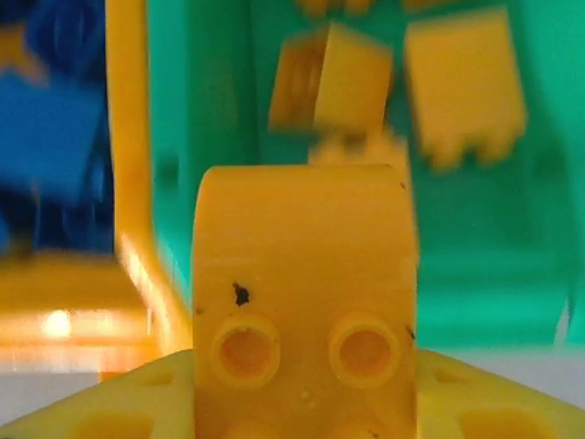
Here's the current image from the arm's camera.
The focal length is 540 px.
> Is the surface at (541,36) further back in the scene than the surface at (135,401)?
Yes.
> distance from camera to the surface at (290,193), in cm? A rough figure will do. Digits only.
7
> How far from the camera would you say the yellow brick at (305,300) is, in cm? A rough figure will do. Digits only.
7
